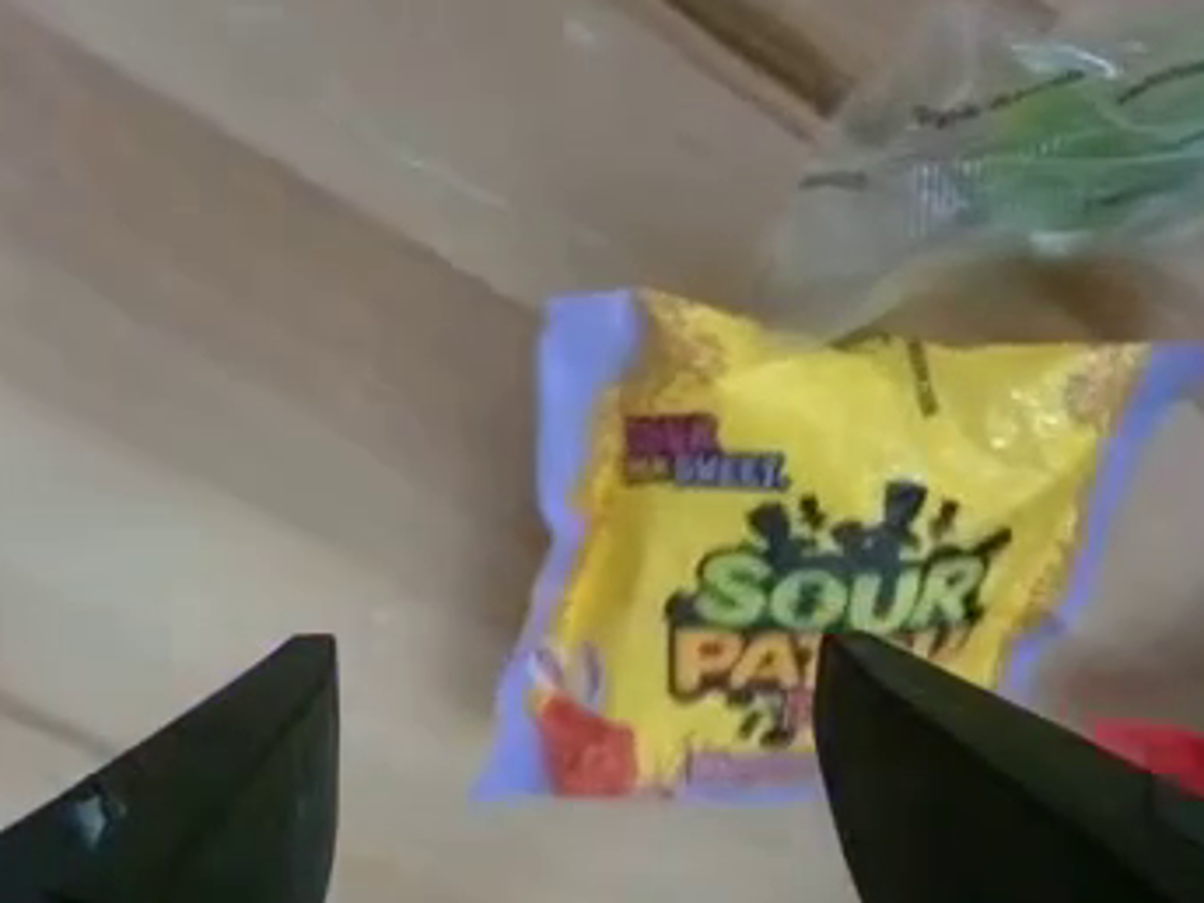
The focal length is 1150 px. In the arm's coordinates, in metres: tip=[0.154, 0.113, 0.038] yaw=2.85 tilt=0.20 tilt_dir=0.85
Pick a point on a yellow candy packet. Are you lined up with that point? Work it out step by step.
Yellow candy packet: at (799, 488)
Spot straight below the gripper: (614, 540)
Gap right in the image ≈ 0.020 m
Gap up in the image ≈ 0.008 m
Image right, in the arm's axes = (cos(yaw), sin(yaw)) = (cos(2.85), sin(2.85)) = (-0.958, 0.287)
Image up, in the arm's axes = (-sin(yaw), cos(yaw)) = (-0.287, -0.958)
Move = gap right × image right + gap up × image up = 0.020 × (-0.958, 0.287) + 0.008 × (-0.287, -0.958) = (-0.021, -0.002) m
Target = tip + move = (0.154, 0.113) + (-0.021, -0.002) = (0.133, 0.111) m
Length of the move = √((-0.021)² + (-0.002)²) = 0.021 m
Lined up (within 0.02 m)? 0.021 ≥ 0.02, so no
